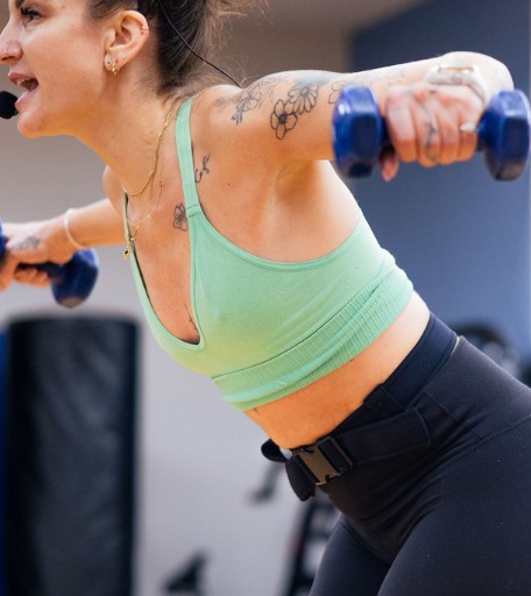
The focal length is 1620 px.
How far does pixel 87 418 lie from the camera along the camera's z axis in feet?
17.1

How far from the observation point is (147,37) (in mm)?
1860

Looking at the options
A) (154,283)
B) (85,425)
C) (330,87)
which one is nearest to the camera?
(330,87)

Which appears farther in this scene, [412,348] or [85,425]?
[85,425]

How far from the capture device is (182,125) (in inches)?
70.2

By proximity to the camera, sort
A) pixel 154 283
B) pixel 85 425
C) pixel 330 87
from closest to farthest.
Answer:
pixel 330 87, pixel 154 283, pixel 85 425

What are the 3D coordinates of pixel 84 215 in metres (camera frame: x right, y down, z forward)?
(-0.25, -0.11, 2.26)

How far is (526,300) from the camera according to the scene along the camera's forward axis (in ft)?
17.1

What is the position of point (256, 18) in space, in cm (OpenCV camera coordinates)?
(-3, -104, 606)

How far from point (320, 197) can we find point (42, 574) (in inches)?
142

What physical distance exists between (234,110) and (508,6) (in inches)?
151

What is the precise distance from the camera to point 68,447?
517 centimetres

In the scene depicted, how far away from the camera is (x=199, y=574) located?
5446 mm

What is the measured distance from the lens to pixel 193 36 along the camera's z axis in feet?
6.28

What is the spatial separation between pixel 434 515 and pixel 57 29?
69 cm

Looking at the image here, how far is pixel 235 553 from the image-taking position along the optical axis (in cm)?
598

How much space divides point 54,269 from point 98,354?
9.59 feet

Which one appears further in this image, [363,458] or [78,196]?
[78,196]

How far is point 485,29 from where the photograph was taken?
546cm

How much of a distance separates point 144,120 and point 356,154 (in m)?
0.48

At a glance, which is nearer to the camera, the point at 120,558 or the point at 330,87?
the point at 330,87

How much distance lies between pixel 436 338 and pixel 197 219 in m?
0.29

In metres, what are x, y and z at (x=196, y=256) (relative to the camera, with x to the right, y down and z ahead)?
(-0.07, -0.04, 1.73)
